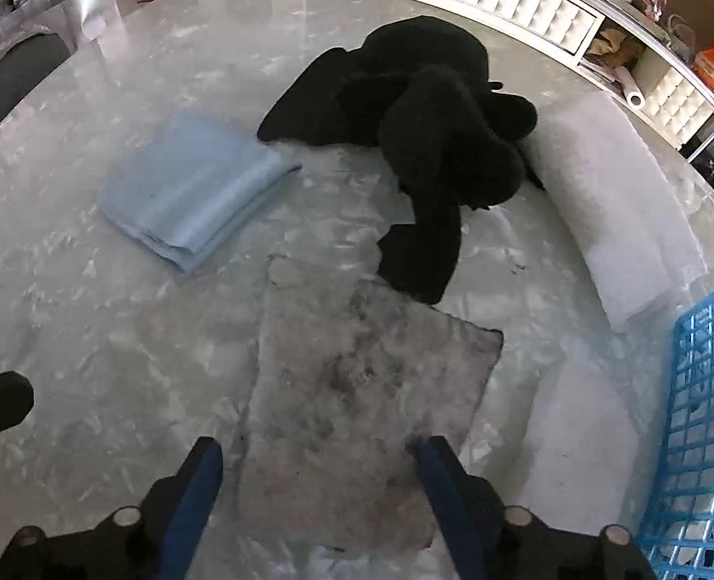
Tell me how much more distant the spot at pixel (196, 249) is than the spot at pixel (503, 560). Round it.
About 7 centimetres.

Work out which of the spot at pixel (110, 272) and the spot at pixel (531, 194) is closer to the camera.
The spot at pixel (110, 272).

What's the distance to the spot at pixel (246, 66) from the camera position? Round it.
About 18 centimetres.

